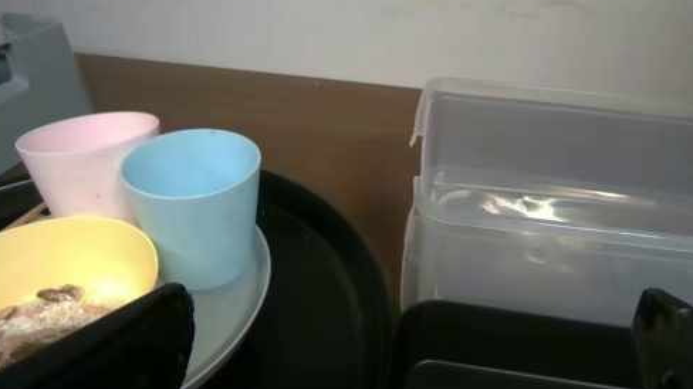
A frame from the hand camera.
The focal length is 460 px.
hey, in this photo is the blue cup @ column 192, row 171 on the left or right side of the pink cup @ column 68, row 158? right
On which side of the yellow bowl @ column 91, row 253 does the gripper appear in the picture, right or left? right
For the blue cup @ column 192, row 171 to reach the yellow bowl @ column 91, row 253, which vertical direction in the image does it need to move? down
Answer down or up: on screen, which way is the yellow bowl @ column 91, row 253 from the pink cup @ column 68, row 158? down
